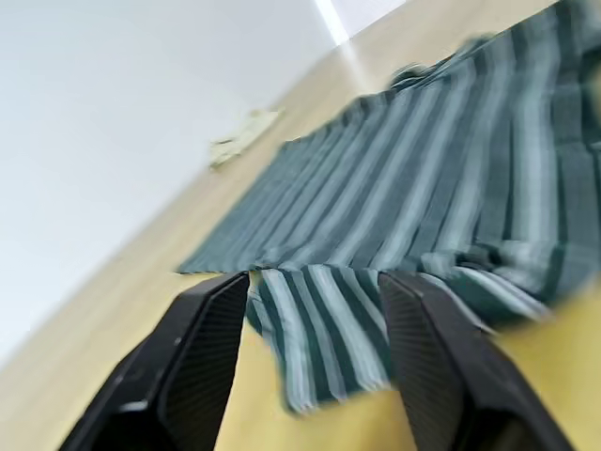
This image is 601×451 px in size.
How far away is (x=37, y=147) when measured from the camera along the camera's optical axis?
509mm

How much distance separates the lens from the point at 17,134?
1.602 ft

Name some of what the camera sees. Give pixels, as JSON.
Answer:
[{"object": "sleeve", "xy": [324, 329]}]

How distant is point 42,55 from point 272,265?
624mm

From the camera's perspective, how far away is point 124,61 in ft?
1.928

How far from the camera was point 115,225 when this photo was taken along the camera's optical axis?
61.2 cm

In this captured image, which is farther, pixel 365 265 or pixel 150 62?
pixel 150 62

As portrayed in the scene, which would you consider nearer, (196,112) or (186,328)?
(186,328)

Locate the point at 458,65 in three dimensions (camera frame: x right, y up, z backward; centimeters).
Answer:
(15.5, 18.0, -28.7)

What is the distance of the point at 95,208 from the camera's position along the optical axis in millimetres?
584

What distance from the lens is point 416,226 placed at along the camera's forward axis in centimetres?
17.9

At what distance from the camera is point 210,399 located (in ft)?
0.225

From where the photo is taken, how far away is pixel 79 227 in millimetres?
570

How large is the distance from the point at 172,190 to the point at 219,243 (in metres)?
0.402

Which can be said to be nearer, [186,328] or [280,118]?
[186,328]

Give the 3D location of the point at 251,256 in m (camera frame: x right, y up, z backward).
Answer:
(-0.054, -0.013, -0.288)

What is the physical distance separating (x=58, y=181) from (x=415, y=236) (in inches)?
25.79

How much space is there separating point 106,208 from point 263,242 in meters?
0.488
